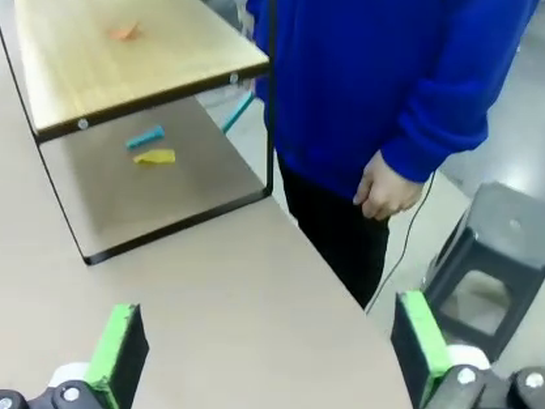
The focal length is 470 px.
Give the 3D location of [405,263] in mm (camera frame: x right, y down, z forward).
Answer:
(434, 194, 1483)

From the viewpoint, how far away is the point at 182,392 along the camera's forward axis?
0.353m

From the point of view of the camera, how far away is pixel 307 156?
70.2 cm

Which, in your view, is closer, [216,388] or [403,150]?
[216,388]

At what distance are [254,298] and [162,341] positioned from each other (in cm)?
9.1

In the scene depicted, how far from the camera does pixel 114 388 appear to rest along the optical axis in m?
0.104

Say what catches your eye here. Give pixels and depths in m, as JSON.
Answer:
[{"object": "shelf", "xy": [118, 38], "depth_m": 0.417}, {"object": "black stool", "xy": [498, 239], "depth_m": 1.058}]

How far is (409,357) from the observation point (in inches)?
4.73

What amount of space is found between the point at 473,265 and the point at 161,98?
38.44 inches

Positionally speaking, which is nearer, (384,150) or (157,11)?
(157,11)

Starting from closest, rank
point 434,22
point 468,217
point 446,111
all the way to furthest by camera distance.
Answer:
1. point 434,22
2. point 446,111
3. point 468,217

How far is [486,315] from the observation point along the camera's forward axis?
4.271ft

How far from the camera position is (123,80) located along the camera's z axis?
0.364 meters

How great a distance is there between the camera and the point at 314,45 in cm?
57.2

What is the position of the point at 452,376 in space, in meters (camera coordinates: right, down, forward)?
(0.040, 0.039, 0.095)

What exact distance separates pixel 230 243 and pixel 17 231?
0.234 m

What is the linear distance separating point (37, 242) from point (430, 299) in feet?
3.509

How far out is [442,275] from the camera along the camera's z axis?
1.180 metres
